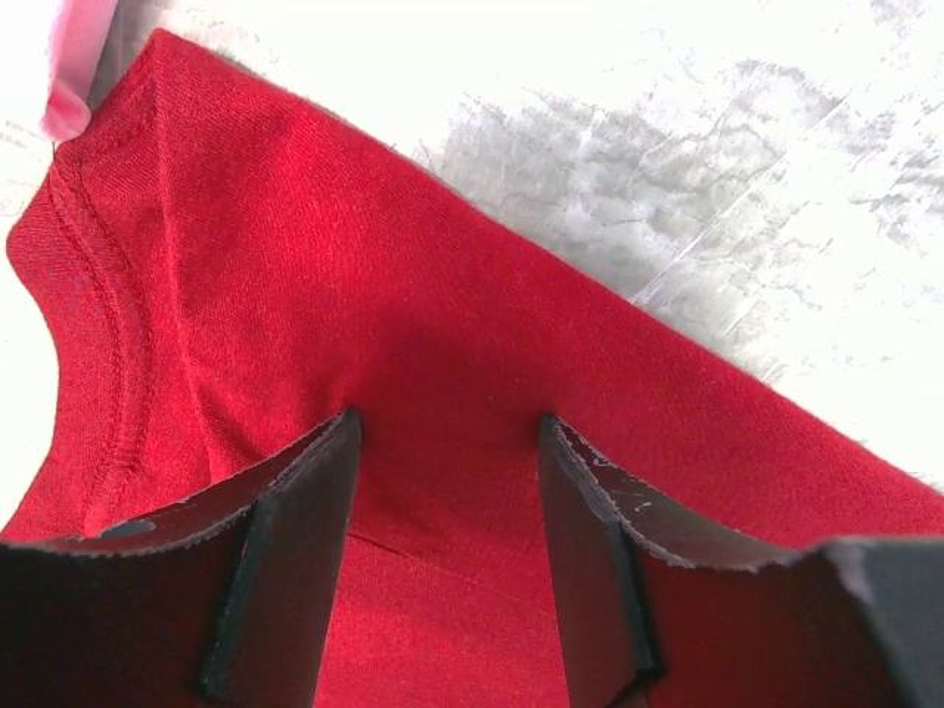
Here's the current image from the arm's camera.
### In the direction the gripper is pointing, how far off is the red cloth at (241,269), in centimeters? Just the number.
2.2

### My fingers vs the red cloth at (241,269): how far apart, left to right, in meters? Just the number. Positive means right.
-0.049

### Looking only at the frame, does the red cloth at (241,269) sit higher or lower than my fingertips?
higher

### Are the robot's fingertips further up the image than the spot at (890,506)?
yes

